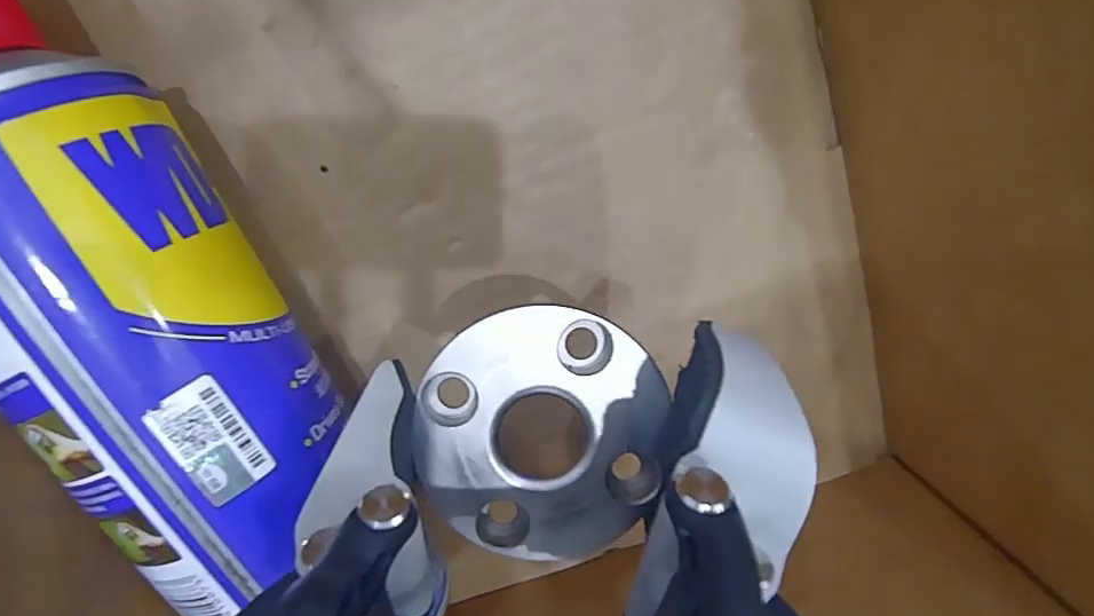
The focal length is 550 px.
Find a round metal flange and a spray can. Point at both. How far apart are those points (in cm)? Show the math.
Round metal flange: pixel (506, 395), depth ≈ 10.7 cm
Spray can: pixel (38, 202), depth ≈ 9.1 cm
Difference across the image ≈ 8.9 cm
Depth difference = 10.7 - 9.1 = 1.6 cm
Total distance = sqrt(difference across the image^2 + depth difference^2) = sqrt(8.9^2 + 1.6^2) = 9.0 cm
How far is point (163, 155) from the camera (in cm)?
10.9
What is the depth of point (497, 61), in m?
0.137
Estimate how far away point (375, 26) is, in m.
0.132
